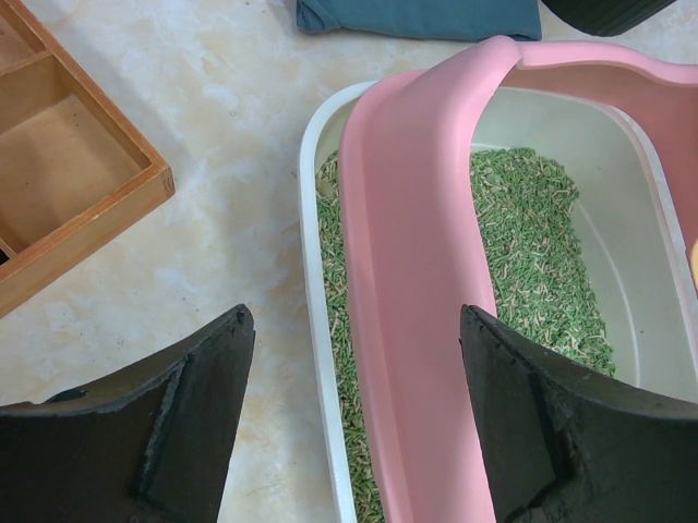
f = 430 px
Sideways adjustment for the green litter located at column 525, row 193? Roughly is fine. Write numbers in words.

Fourteen centimetres to the right.

With 43 centimetres more along my pointing direction, would I still be short of the green litter located at column 525, row 193? Answer yes or no.

No.

To grab the wooden tray located at column 81, row 174, do I steer left or right?

Left.

Camera distance of the wooden tray located at column 81, row 174? Roughly is fine. Write numbers in words.

Twenty-six centimetres.

